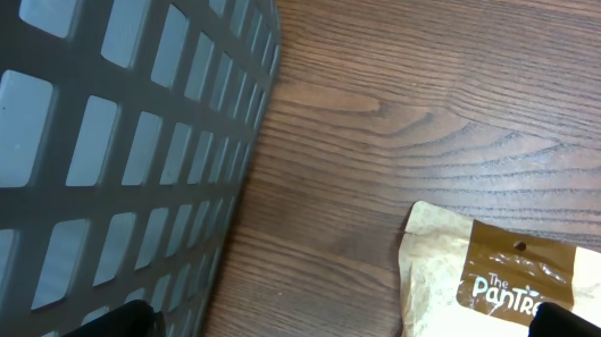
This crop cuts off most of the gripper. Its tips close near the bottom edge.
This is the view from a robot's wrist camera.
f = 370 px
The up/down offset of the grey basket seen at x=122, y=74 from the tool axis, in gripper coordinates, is 56 mm up.
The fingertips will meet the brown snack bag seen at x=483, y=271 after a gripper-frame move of 98 mm to the right, 81 mm down and 124 mm forward.
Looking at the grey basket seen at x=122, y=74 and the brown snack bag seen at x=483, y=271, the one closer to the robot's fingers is the grey basket.
